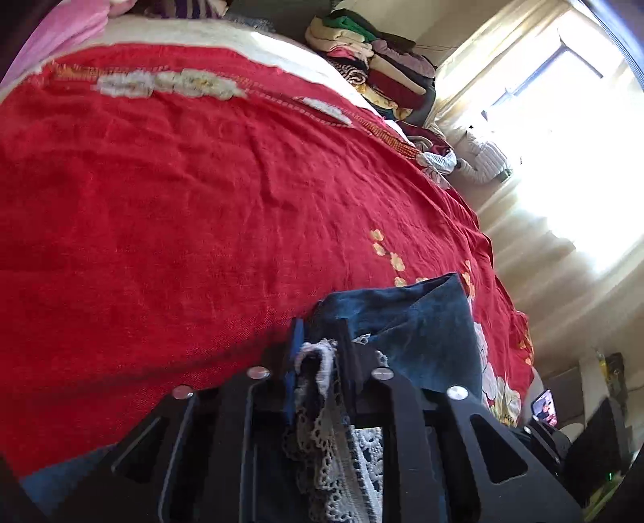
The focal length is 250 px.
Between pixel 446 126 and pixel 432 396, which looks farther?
pixel 446 126

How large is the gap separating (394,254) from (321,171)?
0.330ft

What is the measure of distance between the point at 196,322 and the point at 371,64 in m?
1.750

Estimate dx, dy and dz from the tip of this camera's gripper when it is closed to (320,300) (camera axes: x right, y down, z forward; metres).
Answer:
(0.000, -0.015, 0.012)

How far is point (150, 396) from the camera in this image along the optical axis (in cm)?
6.9

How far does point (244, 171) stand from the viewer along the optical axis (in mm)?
162

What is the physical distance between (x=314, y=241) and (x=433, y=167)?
0.417 metres

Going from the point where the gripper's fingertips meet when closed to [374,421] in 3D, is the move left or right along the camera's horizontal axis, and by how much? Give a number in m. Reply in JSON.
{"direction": "right", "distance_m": 0.017}

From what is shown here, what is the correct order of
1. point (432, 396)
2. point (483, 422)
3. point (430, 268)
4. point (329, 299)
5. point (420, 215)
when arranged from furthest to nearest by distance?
point (420, 215), point (430, 268), point (329, 299), point (432, 396), point (483, 422)

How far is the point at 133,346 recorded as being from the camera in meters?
0.075

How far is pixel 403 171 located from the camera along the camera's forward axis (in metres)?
0.352

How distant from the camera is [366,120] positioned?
42.9 centimetres

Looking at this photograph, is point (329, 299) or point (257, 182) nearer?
point (329, 299)

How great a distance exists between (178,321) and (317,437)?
0.241ft

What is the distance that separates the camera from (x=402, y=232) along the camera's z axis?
0.254 m

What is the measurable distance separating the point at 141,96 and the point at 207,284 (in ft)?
0.651

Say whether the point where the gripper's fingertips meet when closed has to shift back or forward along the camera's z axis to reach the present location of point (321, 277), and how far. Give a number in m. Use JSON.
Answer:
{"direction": "forward", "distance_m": 0.021}

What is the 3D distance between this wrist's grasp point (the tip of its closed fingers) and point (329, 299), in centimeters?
1.7

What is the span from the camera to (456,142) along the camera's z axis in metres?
1.485

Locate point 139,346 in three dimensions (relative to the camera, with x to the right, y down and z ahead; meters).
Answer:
(-0.073, 0.032, 0.076)

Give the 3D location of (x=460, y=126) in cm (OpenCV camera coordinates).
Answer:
(102.0, -101.5, 138.5)

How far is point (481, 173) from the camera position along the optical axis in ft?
4.270

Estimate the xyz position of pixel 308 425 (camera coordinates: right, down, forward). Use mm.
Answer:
(-4, 60, 79)

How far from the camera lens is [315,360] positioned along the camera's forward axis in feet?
0.317

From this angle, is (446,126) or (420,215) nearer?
(420,215)

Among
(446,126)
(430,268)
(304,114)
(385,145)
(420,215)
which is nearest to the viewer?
(430,268)

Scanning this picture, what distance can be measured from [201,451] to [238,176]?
0.518 ft
